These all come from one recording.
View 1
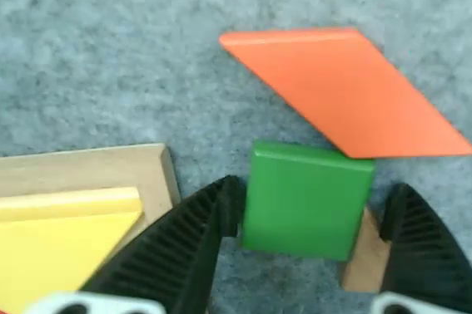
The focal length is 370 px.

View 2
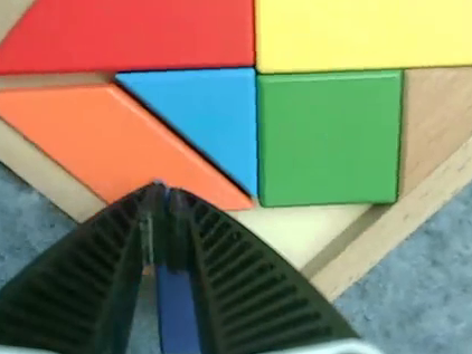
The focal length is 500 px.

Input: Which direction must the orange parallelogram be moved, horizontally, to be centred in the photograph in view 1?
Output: Left
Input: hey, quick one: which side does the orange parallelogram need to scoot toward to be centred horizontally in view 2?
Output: Right
